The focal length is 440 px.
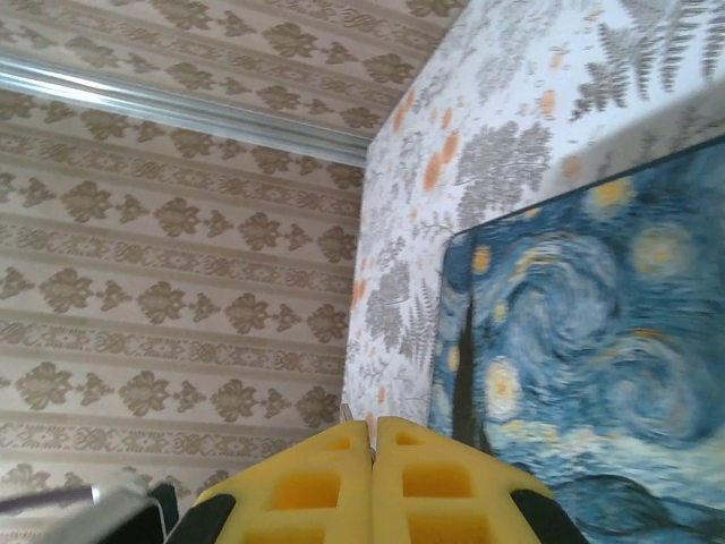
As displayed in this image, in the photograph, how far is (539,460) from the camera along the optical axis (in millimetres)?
138

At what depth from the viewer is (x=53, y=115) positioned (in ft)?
2.294

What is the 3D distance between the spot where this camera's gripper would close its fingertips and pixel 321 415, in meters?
0.687

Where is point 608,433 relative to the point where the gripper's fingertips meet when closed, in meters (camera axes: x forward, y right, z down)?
(0.021, 0.062, 0.007)

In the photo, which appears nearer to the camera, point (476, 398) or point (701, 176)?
point (701, 176)

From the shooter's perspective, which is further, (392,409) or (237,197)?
(237,197)

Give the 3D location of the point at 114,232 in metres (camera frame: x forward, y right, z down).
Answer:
(0.699, -0.399, -0.062)

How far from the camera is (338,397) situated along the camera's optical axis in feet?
2.484

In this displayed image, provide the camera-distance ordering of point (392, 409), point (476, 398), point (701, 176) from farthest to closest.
point (392, 409)
point (476, 398)
point (701, 176)

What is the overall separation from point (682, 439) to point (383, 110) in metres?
0.686

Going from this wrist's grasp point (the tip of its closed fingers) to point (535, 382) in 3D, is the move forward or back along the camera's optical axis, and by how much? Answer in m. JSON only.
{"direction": "forward", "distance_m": 0.052}

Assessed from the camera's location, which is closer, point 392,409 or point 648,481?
point 648,481

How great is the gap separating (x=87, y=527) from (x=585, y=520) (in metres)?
0.173

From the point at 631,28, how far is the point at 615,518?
0.233 m

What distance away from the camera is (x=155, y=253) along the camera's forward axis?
712 millimetres

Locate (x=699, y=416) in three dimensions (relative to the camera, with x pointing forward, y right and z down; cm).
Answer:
(9.3, 7.1, 3.1)

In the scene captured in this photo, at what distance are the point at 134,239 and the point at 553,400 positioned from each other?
0.719m

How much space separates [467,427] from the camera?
18.1 centimetres

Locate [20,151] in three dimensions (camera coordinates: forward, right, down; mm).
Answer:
(679, -535, -187)

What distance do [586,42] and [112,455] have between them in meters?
0.762

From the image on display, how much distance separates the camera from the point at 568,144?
26.0cm

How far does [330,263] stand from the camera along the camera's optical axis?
0.791m

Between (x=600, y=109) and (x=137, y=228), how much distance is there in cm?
68.5

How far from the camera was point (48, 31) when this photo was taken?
1.987 ft

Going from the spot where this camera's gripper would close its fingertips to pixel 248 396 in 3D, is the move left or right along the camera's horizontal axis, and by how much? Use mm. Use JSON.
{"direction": "left", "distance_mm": 192}

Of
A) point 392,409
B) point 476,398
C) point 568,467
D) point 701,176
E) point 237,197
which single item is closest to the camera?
point 701,176

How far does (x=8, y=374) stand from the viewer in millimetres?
631
